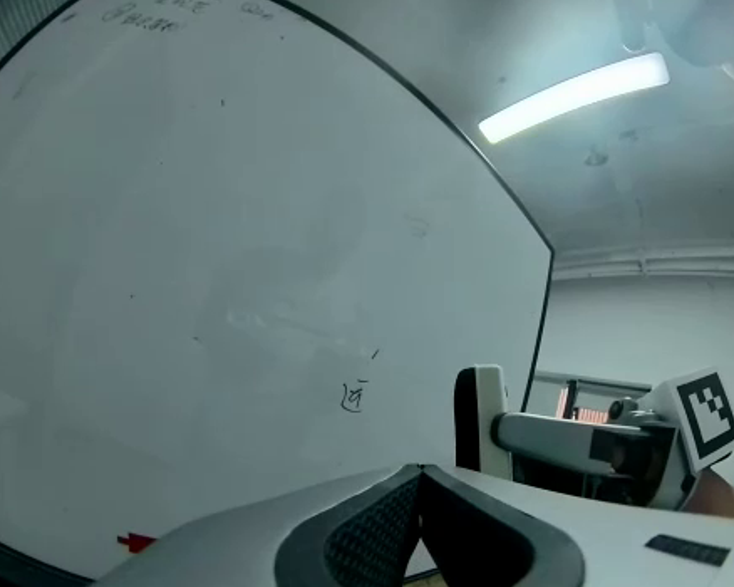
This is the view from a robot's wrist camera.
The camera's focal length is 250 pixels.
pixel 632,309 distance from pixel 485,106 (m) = 2.41
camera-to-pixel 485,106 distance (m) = 1.98
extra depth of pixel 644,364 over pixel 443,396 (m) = 0.95
